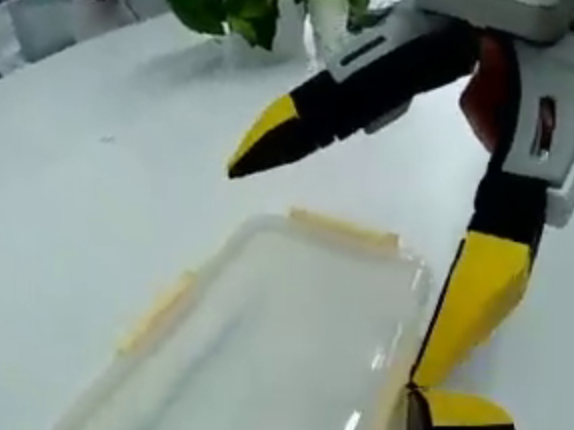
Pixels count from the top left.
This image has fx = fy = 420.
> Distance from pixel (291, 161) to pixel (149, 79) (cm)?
55.4 cm
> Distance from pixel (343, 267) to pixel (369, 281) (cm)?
2.3 cm
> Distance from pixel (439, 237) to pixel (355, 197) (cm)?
8.6 cm
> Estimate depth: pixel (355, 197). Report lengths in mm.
377 mm
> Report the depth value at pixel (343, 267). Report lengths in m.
0.305 m
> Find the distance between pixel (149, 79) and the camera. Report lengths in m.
0.672 m
